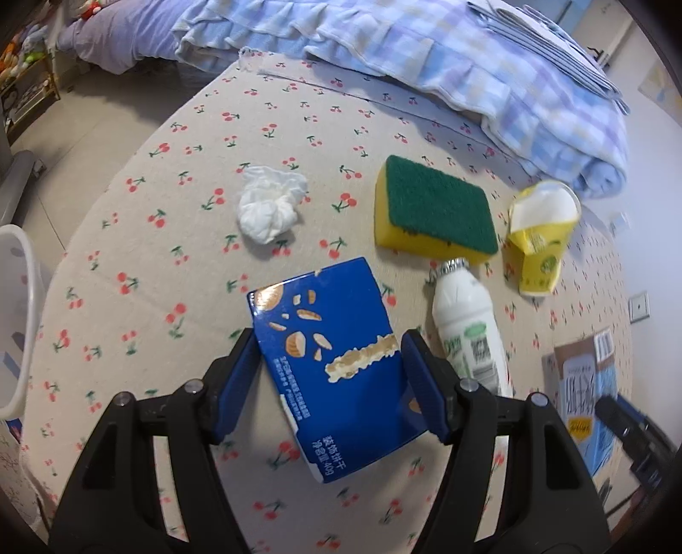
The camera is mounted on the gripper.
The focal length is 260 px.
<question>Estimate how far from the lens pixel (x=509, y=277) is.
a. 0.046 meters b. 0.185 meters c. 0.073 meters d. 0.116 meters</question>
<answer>b</answer>
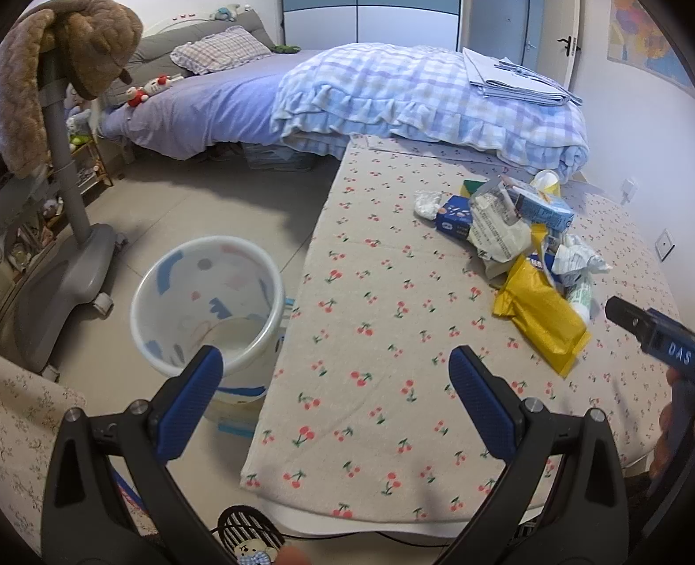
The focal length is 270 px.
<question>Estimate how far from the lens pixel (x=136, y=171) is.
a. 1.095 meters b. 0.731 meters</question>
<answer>a</answer>
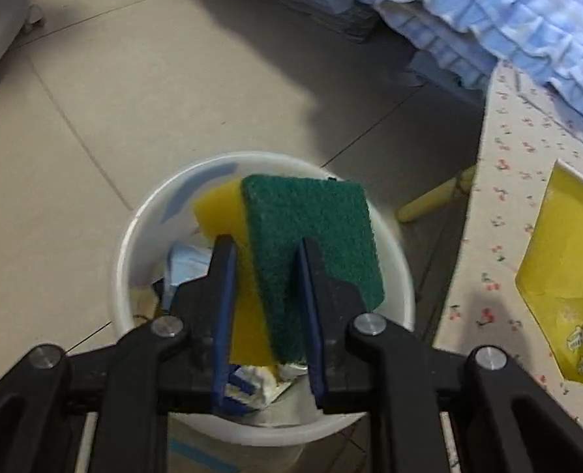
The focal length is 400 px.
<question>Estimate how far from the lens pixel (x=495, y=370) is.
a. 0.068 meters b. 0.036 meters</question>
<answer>a</answer>
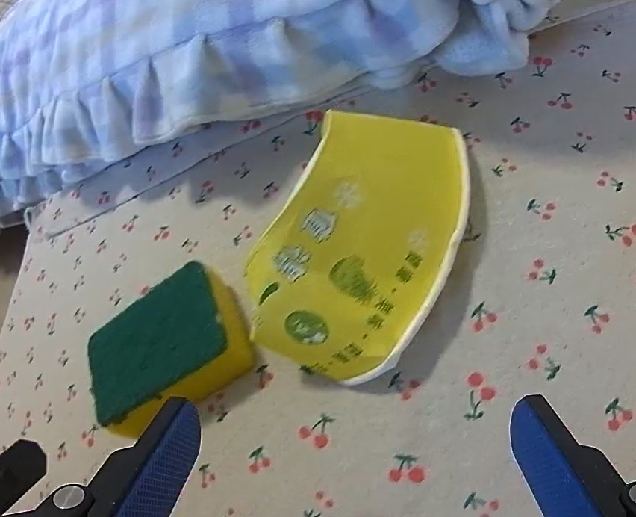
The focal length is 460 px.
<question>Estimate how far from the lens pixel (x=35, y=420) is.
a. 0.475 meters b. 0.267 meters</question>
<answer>b</answer>
